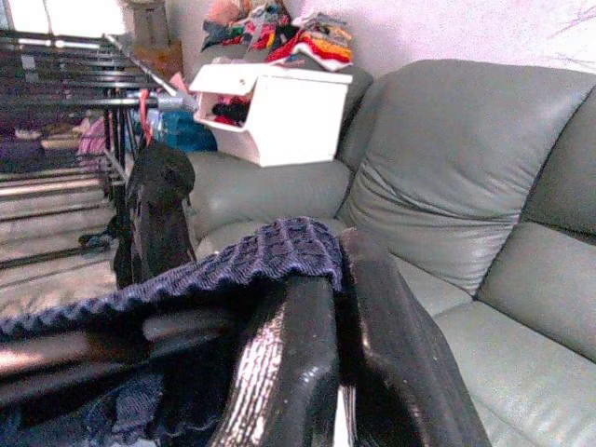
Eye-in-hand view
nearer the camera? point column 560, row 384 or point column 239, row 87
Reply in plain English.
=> Between point column 560, row 384 and point column 239, row 87, the one closer to the camera is point column 560, row 384.
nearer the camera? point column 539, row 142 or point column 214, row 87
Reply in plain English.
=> Between point column 539, row 142 and point column 214, row 87, the one closer to the camera is point column 539, row 142.
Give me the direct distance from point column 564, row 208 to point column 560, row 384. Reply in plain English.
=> The straight-line distance between point column 564, row 208 and point column 560, row 384 is 39.6cm.
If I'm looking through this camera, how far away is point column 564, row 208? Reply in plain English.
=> The z-distance from the camera to point column 564, row 208 is 84.1cm.
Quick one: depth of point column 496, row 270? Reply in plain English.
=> The distance from the camera to point column 496, row 270 is 89.6cm.
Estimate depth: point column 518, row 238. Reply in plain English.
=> Along the camera's viewing axis, point column 518, row 238 is 89.8cm out.
